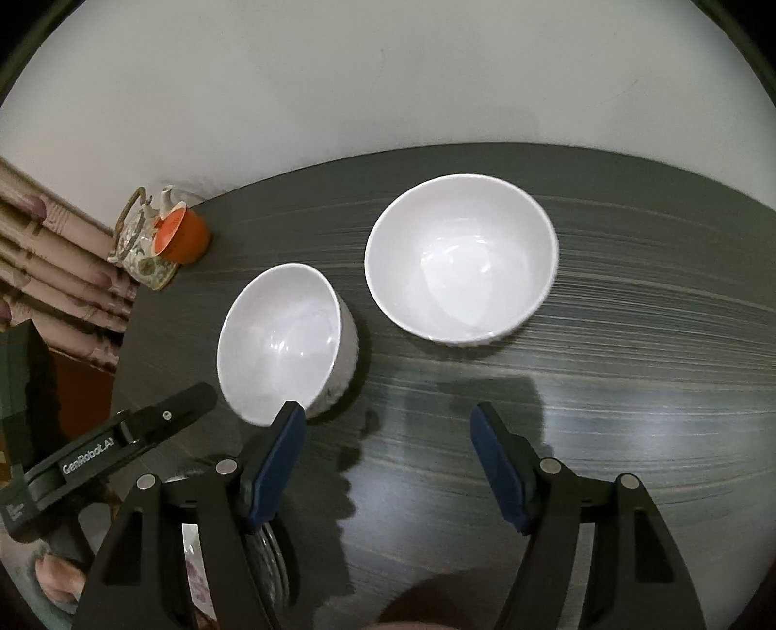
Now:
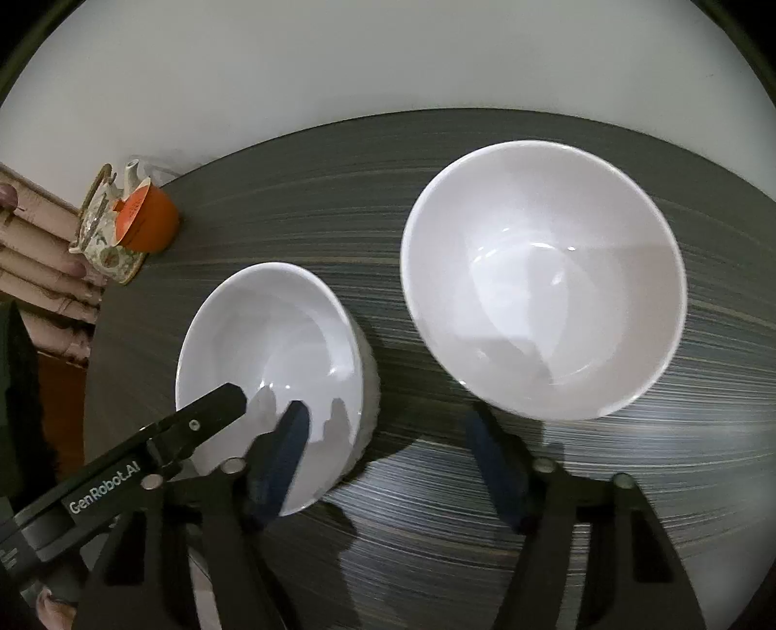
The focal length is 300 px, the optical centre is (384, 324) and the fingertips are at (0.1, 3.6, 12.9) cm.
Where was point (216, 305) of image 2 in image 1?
[245, 300]
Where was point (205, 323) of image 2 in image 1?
[237, 315]
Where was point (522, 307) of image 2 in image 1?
[459, 290]
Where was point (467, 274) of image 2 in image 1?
[418, 269]
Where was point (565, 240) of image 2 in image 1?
[489, 241]
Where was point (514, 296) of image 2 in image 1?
[453, 282]
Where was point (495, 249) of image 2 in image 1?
[438, 251]
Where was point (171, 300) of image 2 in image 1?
[202, 300]
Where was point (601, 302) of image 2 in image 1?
[516, 282]
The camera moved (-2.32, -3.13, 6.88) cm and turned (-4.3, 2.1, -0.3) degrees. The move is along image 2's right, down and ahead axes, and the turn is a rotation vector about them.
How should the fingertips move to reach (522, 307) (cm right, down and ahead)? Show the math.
Same point in image 1: (459, 290)
Lens distortion: too large to triangulate
Depth: about 13.9 cm
Right of the camera: about 6.9 cm
Down from the camera: about -0.8 cm
Offset = (right, down, depth) - fingertips = (6.9, -0.8, 13.9) - (0.1, 3.6, 12.9) = (6.8, -4.4, 1.0) cm
Between the fingers? no
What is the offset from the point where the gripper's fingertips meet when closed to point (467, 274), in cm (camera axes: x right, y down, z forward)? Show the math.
Same point in image 1: (418, 269)
Lens distortion: small
Without the rotation = (418, 269) rotated by (4.3, -2.1, 0.3) degrees = (408, 246)
Shift in x = 408 - 467 = -59 px
Pixels from centre = 408 - 384 = 24 px
Depth = (focal length * move right - pixels from centre * move ahead) / shift = (300 * (-2.32) - 24 * 6.88) / (-59) = (-696 - 165.12) / (-59) = -861.12 / (-59) = 14.6 cm
Right of the camera: about 4.2 cm
Down from the camera: about -2.5 cm
Offset = (right, down, depth) - fingertips = (4.2, -2.5, 14.6) - (0.1, 3.6, 12.9) = (4.1, -6.1, 1.7) cm
Between the fingers? no
